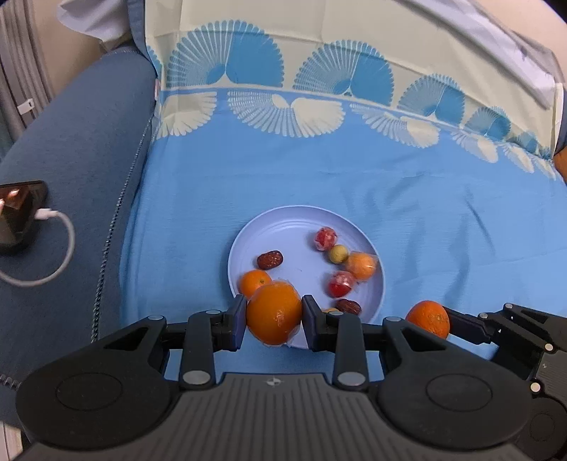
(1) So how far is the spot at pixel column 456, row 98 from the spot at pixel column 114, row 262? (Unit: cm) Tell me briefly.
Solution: About 93.3 centimetres.
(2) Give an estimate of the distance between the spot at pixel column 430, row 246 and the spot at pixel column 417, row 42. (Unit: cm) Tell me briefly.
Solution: About 54.0 centimetres.
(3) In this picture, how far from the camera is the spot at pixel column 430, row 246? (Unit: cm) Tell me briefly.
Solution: Somewhere near 38.2 centimetres.
